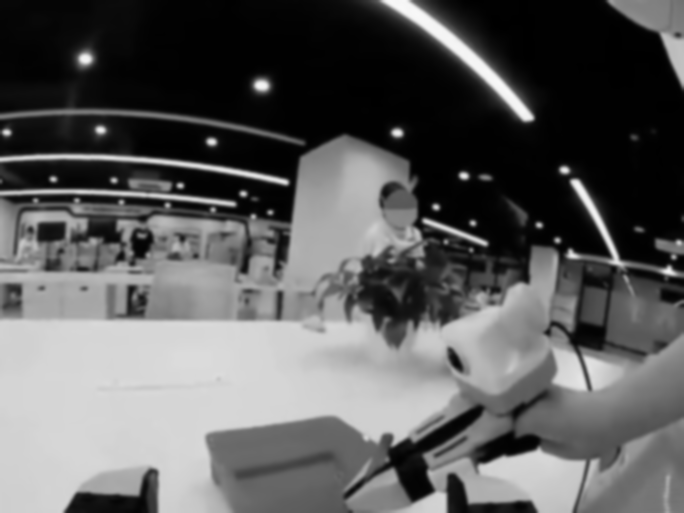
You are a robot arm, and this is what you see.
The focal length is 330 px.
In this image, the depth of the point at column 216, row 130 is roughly 12.2 ft.
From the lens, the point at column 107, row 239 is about 13.6 ft away.
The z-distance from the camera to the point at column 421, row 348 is 3.5 ft.
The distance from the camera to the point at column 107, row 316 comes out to 6.6 ft.
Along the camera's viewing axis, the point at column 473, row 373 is 0.7 ft out.
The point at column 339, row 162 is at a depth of 11.5 ft.
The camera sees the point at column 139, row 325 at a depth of 2.9 ft.
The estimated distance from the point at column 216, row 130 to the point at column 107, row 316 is 8.9 ft.
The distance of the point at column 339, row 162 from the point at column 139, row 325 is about 9.8 ft.
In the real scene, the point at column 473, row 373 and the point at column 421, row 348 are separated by 3.0 ft, point to point.
